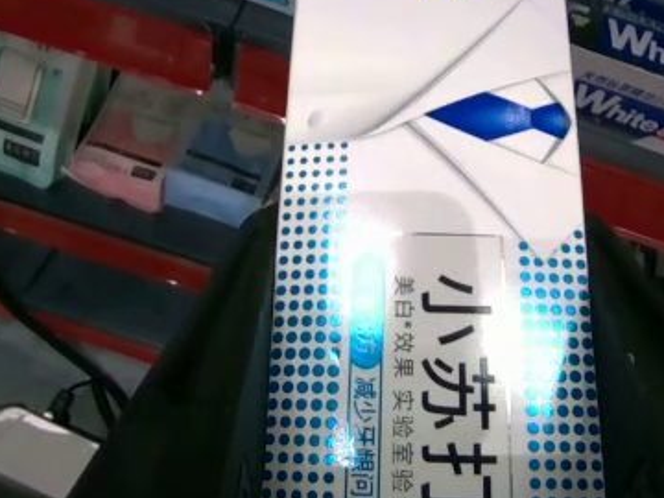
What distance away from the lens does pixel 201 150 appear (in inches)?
29.37

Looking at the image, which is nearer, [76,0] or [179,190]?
[76,0]

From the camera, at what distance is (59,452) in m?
0.901

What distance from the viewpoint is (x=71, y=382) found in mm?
1153

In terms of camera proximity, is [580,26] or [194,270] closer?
[580,26]

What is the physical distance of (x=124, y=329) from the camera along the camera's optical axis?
1.077 metres

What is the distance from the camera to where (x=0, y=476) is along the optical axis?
886 millimetres

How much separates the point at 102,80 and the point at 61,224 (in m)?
0.181

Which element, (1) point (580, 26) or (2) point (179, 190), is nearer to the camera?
(1) point (580, 26)

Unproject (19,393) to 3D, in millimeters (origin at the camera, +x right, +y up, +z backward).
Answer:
(-568, -264, -1152)

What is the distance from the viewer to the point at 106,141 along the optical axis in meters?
0.743

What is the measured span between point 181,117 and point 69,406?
545 millimetres

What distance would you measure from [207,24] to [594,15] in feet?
0.703

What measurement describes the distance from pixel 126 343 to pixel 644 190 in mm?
934

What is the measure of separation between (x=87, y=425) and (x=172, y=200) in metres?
0.533

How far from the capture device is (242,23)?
0.357 metres

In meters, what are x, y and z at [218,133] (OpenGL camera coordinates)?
(-0.137, 0.142, -0.756)

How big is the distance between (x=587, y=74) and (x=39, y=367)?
1132 millimetres

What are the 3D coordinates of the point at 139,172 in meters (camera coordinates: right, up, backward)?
(-0.226, 0.091, -0.735)

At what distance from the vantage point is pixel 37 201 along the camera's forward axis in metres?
0.744

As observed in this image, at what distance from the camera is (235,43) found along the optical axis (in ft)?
1.166
